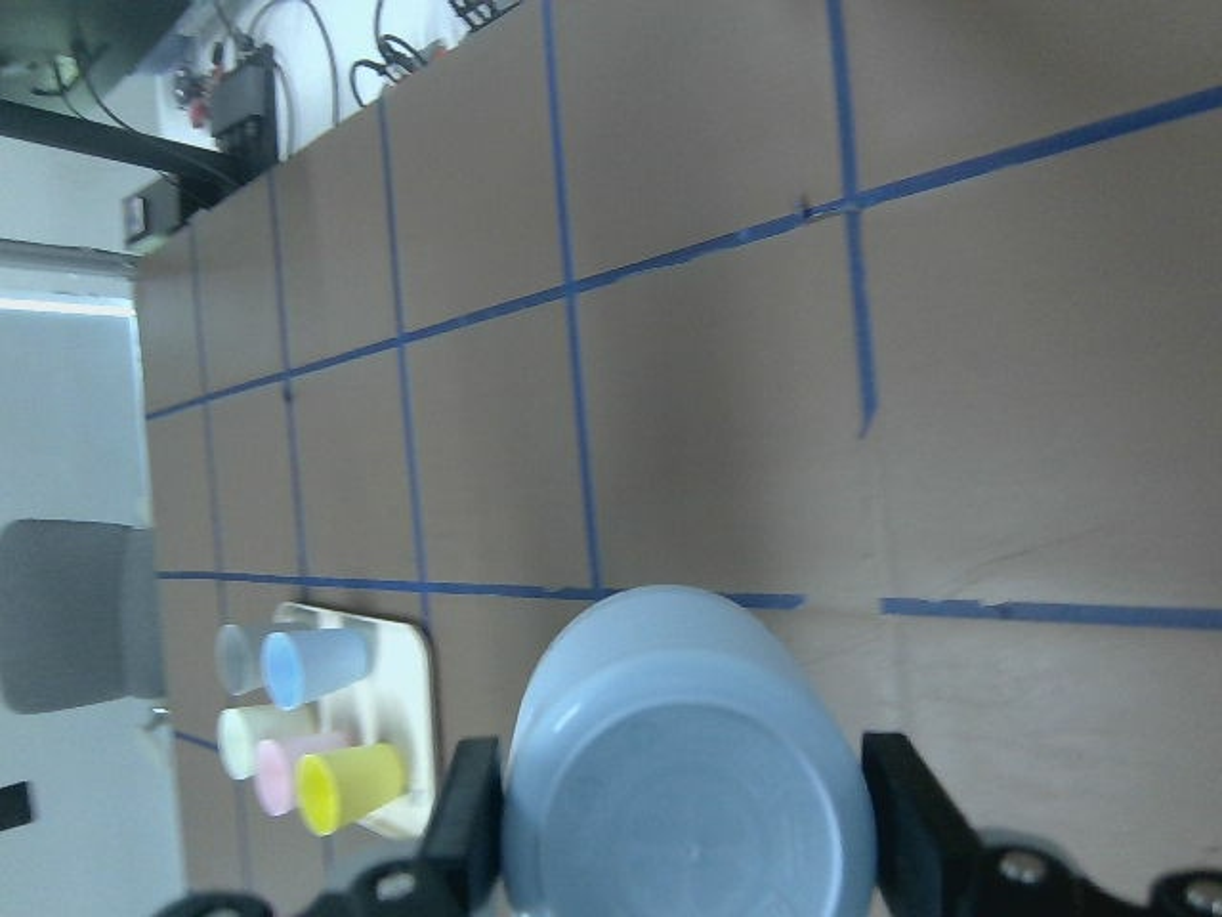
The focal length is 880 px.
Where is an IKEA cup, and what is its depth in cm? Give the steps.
Location: (308, 663)
Opposite edges: (262, 673), (370, 661)
Size in pixels = √((370 − 262)² + (673 − 661)²) = 109 px
Physical size ≈ 10.7 cm
Distance = focal length × physical size ÷ size in pixels = 880 × 10.7 ÷ 109 = 86.4 cm
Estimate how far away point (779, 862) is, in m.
0.14
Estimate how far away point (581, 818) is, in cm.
13.8
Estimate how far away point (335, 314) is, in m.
0.93
